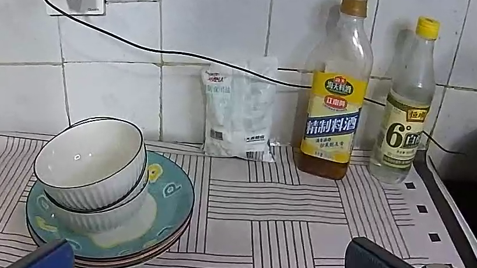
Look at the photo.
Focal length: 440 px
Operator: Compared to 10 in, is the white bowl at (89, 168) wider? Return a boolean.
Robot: false
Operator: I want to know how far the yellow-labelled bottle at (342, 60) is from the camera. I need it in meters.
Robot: about 0.54 m
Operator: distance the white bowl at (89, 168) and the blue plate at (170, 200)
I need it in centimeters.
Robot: about 11 cm
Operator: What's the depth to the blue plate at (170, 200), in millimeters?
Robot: about 543 mm
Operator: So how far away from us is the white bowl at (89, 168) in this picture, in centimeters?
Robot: about 50 cm
